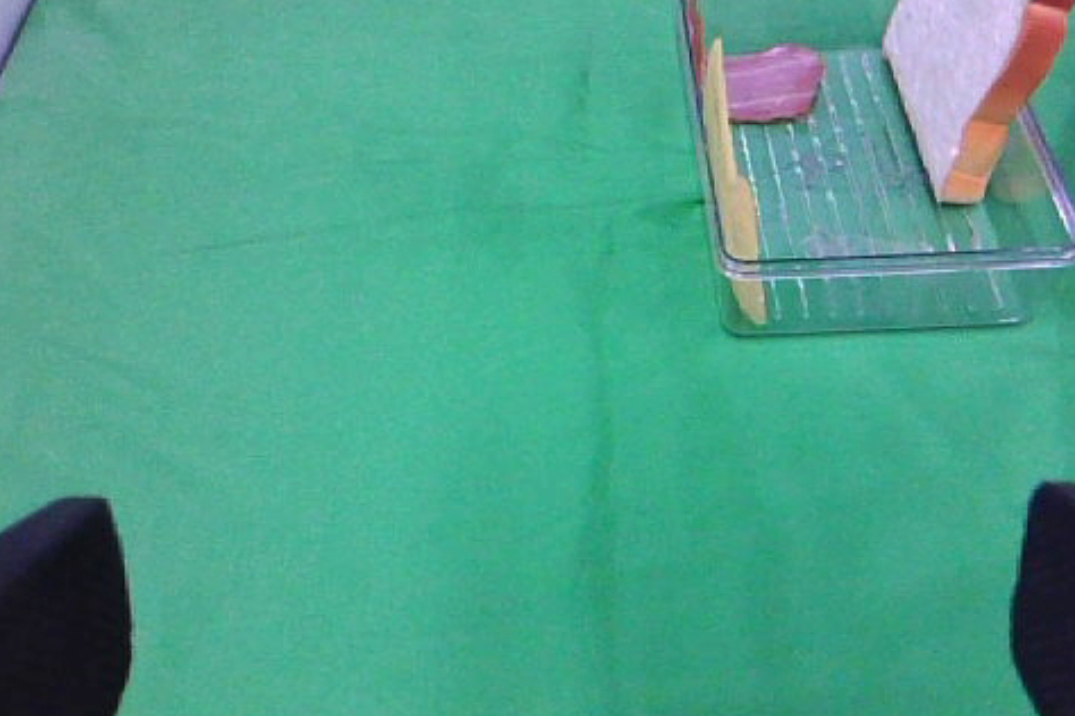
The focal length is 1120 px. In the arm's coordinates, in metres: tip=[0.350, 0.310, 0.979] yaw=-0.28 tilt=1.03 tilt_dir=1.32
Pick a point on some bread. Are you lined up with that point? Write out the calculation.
Bread: pixel (978, 19)
Going straight down, the gripper lands: below the image
Offset right in the image ≈ 0.158 m
Offset up in the image ≈ 0.305 m
Image right, in the arm's axes = (cos(yaw), sin(yaw)) = (cos(-0.28), sin(-0.28)) = (0.961, -0.276)
Image up, in the arm's axes = (-sin(yaw), cos(yaw)) = (0.276, 0.961)
Move = offset right × image right + offset up × image up = 0.158 × (0.961, -0.276) + 0.305 × (0.276, 0.961) = (0.236, 0.249) m
Target = tip + move = (0.350, 0.310) + (0.236, 0.249) = (0.586, 0.559) m
Distance to move = √(0.236² + 0.249²) = 0.343 m
Lined up (within 0.02 m)? 0.343 ≥ 0.02, so no
